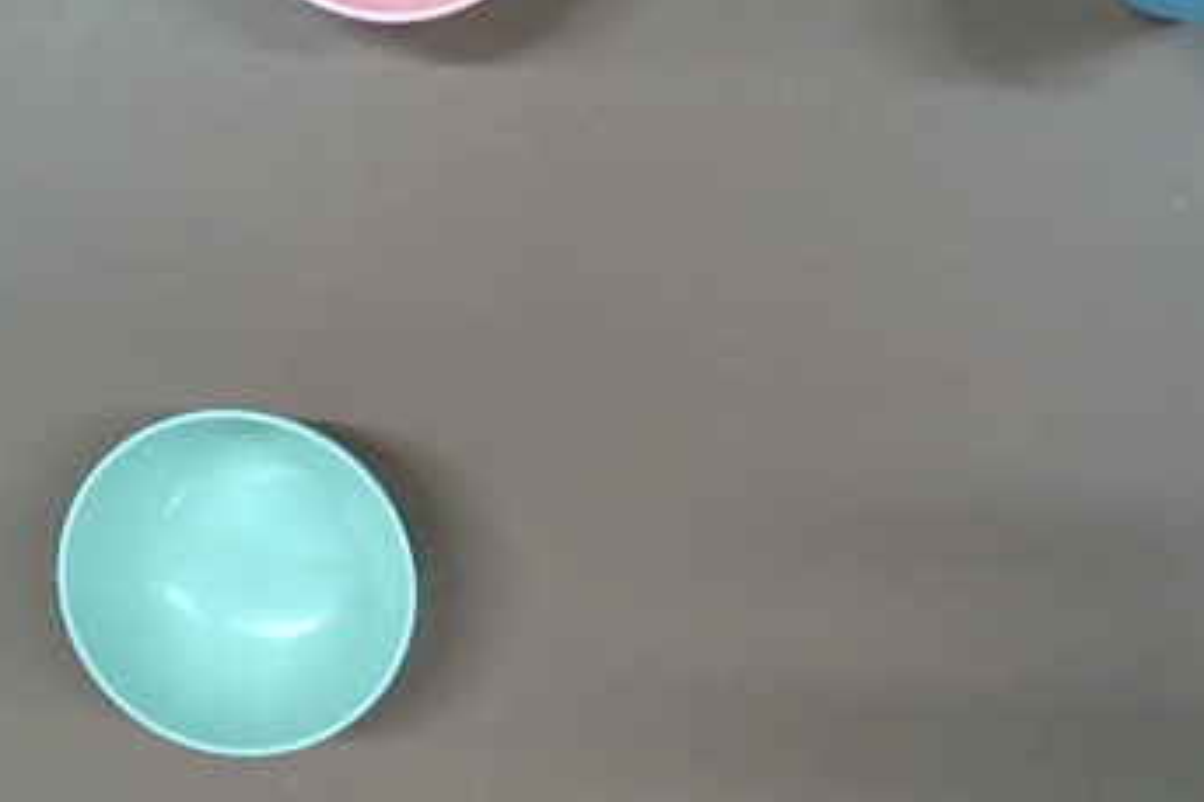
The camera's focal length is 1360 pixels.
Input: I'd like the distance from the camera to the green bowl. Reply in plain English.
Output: In this image, the depth of the green bowl is roughly 55.6 centimetres.
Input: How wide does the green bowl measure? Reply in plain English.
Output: The width across the green bowl works out to 13.8 centimetres.
